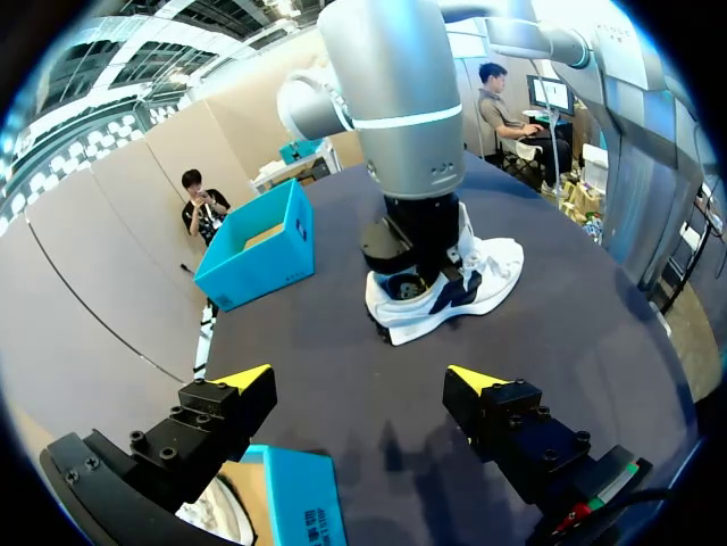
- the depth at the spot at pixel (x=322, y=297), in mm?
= 515
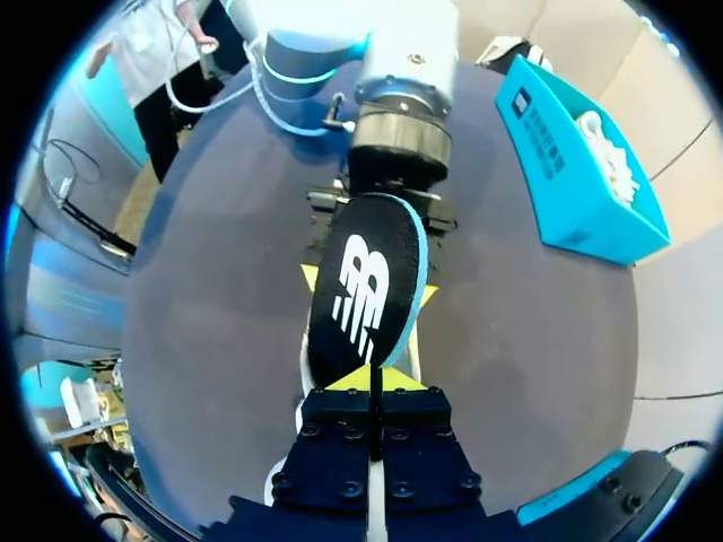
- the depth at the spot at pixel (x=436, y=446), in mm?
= 60
